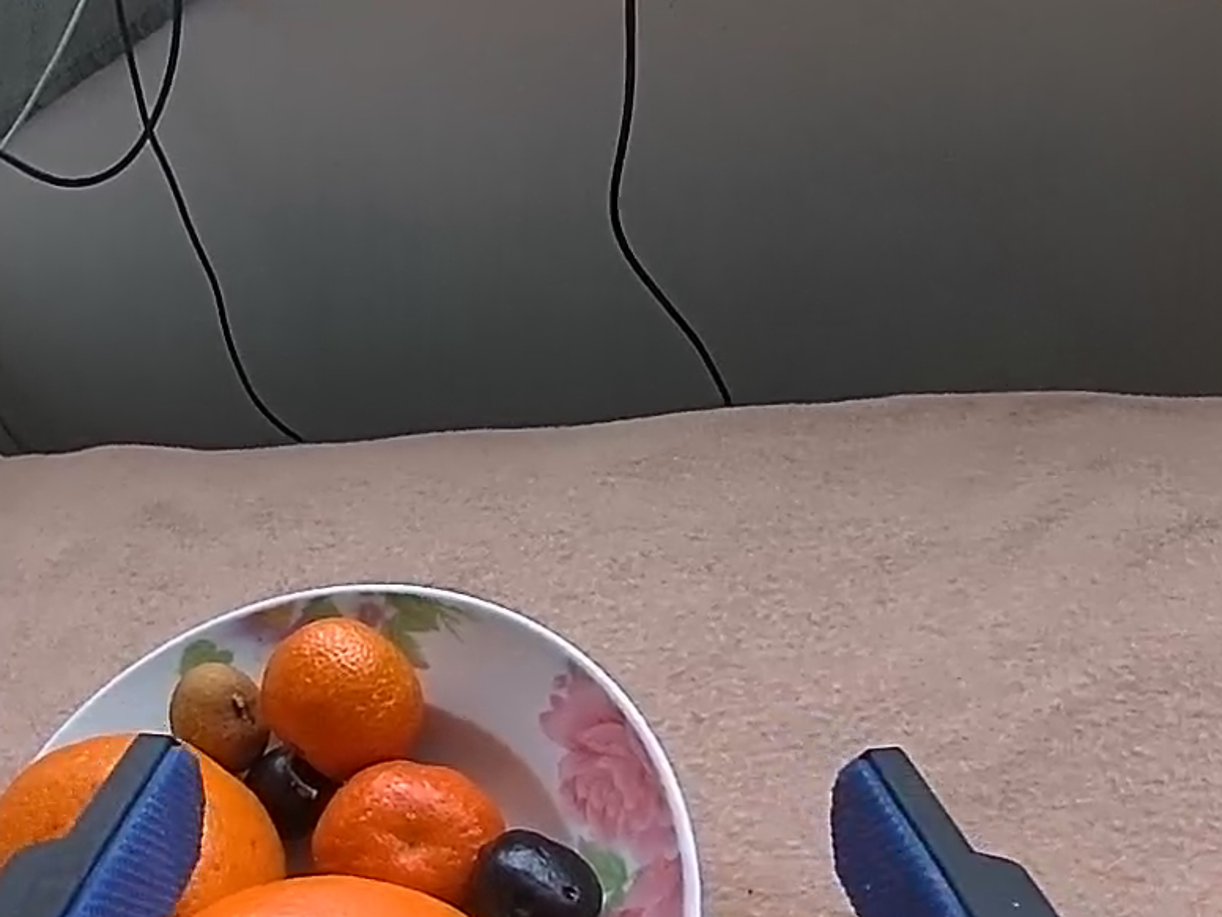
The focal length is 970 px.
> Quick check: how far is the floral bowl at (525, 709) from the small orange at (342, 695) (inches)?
1.6 inches.
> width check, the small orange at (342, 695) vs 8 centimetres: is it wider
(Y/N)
N.
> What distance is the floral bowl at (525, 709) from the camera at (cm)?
21.3 centimetres.
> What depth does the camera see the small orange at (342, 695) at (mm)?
200 millimetres.
